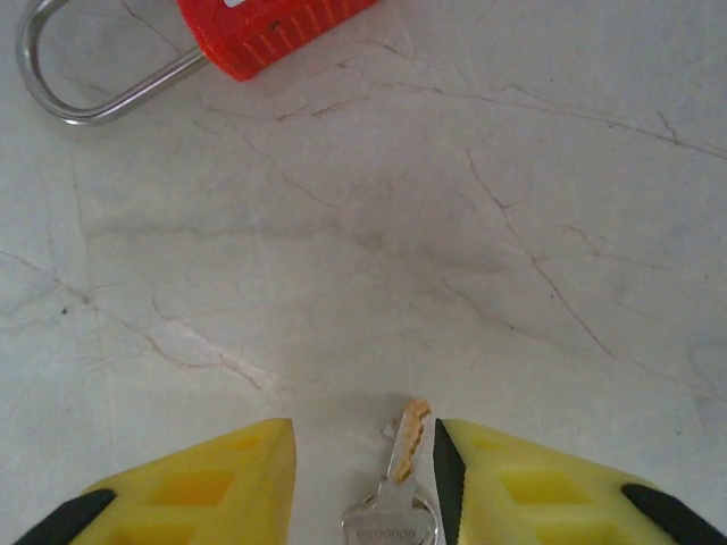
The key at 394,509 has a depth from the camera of 119 mm.
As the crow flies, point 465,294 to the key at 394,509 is 61 mm.
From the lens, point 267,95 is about 105 mm away.
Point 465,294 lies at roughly 108 mm from the camera.
